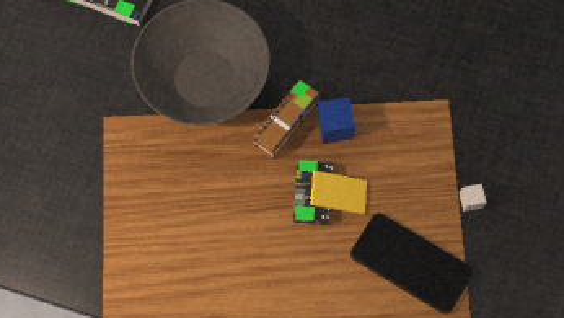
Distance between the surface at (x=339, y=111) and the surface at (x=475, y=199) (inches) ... 8.0
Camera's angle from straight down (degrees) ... 20
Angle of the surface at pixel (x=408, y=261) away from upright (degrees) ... 90
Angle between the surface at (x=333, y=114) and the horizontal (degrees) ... 0
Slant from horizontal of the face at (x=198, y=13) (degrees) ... 53
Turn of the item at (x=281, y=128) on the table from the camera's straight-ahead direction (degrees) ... 42
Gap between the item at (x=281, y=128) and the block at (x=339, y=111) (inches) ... 0.3
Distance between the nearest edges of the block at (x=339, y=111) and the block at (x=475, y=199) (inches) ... 6.1
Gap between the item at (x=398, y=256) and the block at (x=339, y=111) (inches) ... 4.2
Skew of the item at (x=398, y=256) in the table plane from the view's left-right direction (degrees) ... 32
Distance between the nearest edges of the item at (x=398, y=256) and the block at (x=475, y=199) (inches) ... 2.4
